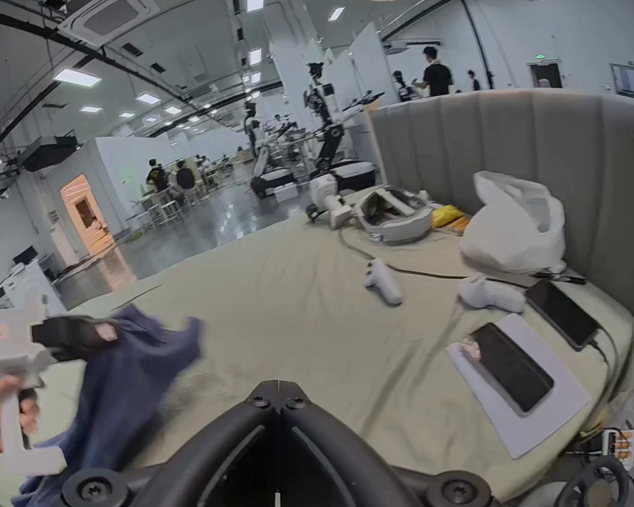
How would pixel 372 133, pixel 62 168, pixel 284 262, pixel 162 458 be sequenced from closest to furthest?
pixel 162 458
pixel 284 262
pixel 372 133
pixel 62 168

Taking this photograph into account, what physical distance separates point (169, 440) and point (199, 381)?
13.5cm

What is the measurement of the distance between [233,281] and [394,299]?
0.491 metres

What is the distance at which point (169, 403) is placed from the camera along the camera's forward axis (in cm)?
39.0

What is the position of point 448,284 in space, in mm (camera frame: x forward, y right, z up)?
(509, 277, -61)

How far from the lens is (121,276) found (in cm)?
298.0

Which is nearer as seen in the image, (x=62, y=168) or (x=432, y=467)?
(x=432, y=467)

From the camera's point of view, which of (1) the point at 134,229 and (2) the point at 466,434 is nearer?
(2) the point at 466,434

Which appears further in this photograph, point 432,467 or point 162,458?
point 162,458

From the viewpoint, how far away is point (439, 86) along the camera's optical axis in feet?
10.620

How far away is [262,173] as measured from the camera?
13.514 ft

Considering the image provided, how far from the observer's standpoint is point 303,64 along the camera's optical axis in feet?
16.836

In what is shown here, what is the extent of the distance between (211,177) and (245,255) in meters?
6.475

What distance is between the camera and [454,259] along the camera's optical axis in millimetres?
575

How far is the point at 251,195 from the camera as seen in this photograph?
4789mm

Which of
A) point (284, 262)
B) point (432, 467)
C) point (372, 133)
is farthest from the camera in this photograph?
point (372, 133)

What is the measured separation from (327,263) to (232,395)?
430 mm

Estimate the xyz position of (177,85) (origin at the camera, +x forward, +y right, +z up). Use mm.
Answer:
(6167, -4001, 5188)

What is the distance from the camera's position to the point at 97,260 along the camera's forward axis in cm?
471.8

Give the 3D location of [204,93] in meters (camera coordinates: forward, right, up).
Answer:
(6.560, -3.233, 4.947)

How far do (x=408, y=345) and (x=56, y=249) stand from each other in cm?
852.5

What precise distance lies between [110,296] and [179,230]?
3.555 m

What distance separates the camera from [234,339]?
52.9 cm
